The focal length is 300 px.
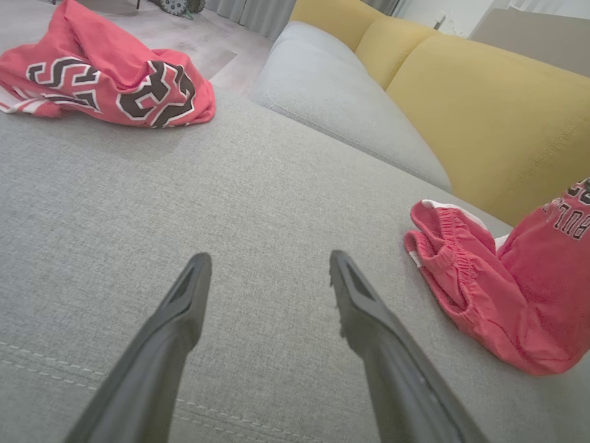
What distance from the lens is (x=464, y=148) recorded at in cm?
88.2

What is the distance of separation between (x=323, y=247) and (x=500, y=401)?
0.191 meters

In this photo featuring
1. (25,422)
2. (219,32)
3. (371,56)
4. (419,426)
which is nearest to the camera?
(419,426)

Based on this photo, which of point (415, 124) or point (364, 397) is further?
point (415, 124)

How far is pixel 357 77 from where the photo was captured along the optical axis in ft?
4.057

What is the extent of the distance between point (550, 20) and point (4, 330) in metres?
1.768

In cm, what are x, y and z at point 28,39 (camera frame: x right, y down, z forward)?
(-103.7, -71.8, 106.7)

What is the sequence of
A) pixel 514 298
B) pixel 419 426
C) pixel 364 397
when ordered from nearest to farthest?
pixel 419 426, pixel 364 397, pixel 514 298

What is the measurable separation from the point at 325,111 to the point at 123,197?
1.940 ft

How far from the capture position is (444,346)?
255mm

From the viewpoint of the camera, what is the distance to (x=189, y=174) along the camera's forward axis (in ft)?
0.857

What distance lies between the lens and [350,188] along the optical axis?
37.2 cm

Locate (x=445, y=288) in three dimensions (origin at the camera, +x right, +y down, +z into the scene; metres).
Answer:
(0.136, 0.061, 0.279)

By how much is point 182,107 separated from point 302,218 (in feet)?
0.547

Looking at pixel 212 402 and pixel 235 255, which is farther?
pixel 235 255

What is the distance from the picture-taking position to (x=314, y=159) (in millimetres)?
394

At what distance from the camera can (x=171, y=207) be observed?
226 mm

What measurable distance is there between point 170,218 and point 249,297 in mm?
84

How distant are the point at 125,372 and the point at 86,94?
25.5cm

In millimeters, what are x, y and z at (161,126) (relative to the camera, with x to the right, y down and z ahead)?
(-130, -94, 287)

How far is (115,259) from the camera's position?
0.181m

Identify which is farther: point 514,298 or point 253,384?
point 514,298

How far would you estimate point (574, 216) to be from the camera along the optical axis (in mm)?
267
